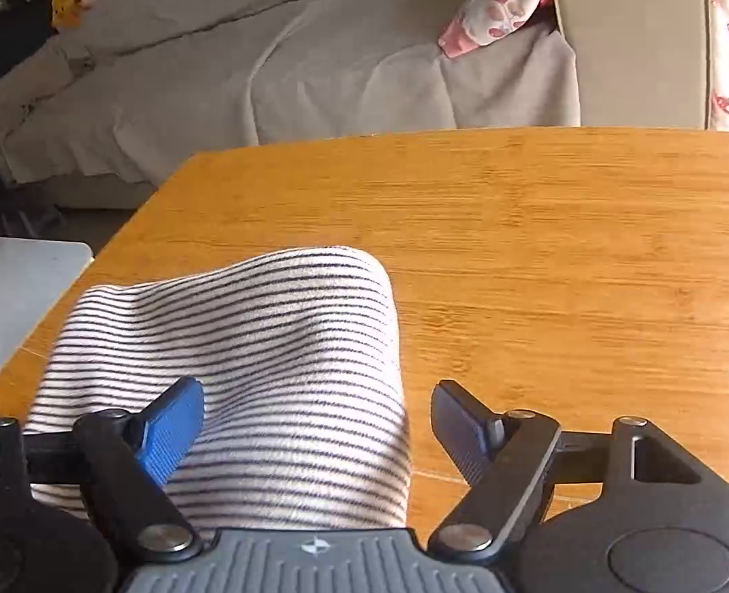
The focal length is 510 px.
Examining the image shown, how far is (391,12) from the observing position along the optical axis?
0.920 m

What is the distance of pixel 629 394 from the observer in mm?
189

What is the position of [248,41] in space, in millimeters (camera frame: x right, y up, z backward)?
(-270, 611, -1088)

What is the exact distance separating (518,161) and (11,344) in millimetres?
655

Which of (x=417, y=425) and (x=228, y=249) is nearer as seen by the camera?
(x=417, y=425)

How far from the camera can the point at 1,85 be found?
5.509ft

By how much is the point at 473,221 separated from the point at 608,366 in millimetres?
125

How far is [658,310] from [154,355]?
21.5 centimetres

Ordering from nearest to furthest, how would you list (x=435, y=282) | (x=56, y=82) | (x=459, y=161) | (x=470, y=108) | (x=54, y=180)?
(x=435, y=282), (x=459, y=161), (x=470, y=108), (x=54, y=180), (x=56, y=82)

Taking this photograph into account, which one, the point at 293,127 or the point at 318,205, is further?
the point at 293,127

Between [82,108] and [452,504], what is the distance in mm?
1588

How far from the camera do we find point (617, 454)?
7.7 centimetres

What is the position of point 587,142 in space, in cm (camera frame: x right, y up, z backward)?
(15.7, 10.3, -31.7)

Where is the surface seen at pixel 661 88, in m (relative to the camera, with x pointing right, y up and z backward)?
(0.455, 0.300, -0.623)

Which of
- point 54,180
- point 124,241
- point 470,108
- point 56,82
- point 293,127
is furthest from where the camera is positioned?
point 56,82

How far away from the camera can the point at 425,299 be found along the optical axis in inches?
10.30

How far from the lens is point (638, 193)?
26.9 cm

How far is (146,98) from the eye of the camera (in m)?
1.122

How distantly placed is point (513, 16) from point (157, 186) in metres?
1.009

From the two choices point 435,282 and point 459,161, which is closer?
point 435,282

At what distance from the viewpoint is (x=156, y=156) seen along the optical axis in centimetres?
119.0

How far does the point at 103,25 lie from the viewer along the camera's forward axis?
5.713 ft

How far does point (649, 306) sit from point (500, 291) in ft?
0.251
